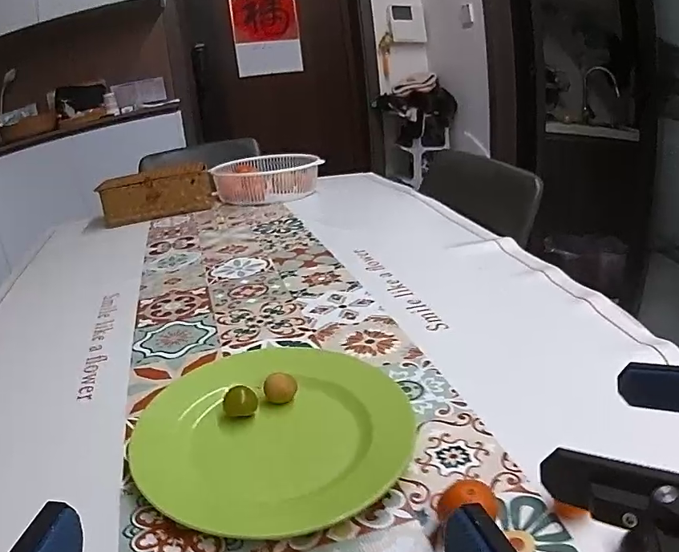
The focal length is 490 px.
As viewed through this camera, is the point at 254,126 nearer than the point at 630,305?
No

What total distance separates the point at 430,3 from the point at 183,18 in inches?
47.10

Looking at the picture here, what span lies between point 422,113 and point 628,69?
1684 mm

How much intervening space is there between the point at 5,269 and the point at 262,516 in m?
1.95

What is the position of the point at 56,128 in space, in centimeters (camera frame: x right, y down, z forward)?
(-116.8, -69.2, 181.3)

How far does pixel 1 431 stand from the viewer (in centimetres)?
37.8

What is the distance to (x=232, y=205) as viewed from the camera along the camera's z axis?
1.11 metres

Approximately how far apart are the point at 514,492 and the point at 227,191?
3.073 feet

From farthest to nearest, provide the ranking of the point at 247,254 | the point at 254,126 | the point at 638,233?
the point at 254,126 → the point at 638,233 → the point at 247,254

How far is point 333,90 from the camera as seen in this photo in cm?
250.5

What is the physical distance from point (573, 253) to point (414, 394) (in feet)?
6.70

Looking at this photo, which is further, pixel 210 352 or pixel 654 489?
pixel 210 352

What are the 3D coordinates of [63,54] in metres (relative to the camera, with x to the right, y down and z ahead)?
(-1.178, -1.083, 1.840)

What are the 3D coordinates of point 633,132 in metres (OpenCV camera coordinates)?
(1.704, -0.896, 2.407)

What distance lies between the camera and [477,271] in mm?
678

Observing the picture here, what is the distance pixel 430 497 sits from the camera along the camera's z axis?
12.15 inches

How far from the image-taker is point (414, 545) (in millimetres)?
271

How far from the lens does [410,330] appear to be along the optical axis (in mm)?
525

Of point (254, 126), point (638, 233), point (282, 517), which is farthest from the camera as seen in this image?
point (254, 126)

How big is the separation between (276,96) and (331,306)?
2096 millimetres

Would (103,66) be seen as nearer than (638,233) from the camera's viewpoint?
No

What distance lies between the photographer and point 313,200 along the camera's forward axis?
1098 mm

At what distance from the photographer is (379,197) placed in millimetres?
1093
